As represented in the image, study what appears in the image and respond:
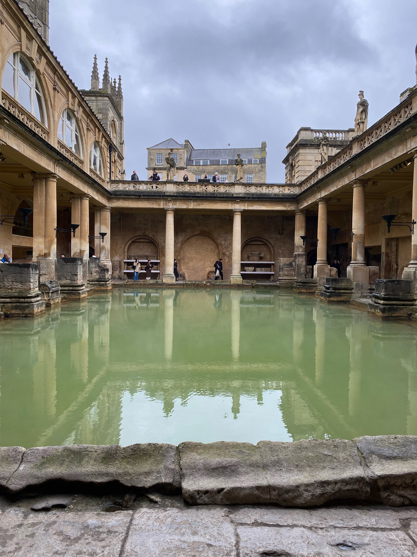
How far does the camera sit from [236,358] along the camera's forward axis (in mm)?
5551

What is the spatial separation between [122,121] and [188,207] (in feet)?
42.4

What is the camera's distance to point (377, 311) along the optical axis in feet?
32.8

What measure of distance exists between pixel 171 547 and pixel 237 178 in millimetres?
23019

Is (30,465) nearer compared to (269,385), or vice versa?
(30,465)

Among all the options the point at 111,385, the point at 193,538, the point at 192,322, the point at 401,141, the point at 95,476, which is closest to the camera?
the point at 193,538

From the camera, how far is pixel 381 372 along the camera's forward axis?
195 inches

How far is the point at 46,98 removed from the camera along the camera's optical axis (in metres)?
13.7

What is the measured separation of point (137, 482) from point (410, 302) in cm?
944

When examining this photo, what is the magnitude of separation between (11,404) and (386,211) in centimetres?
1912

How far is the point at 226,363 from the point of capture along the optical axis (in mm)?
5316

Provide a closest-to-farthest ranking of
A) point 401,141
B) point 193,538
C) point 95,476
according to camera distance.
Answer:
point 193,538, point 95,476, point 401,141

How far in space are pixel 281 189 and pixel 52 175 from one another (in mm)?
14022

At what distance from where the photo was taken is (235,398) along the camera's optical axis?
4051 mm

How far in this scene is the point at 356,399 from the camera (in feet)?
13.1

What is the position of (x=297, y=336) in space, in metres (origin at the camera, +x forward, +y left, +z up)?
(7.44, -1.79, -1.15)

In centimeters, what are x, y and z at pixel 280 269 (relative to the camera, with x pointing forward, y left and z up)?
(2186, -425, 54)

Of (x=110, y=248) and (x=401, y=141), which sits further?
(x=110, y=248)

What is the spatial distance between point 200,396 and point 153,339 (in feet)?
9.61

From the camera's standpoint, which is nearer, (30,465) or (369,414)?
(30,465)

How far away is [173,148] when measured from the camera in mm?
53781

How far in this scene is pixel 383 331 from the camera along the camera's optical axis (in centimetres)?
802

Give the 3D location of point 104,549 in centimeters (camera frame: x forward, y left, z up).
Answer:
(176, 49, -128)
